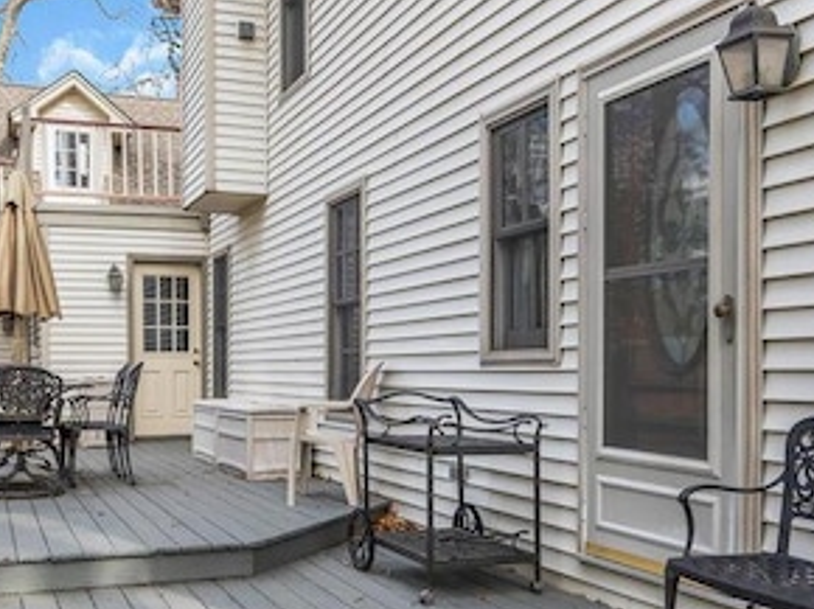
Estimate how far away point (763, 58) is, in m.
3.082
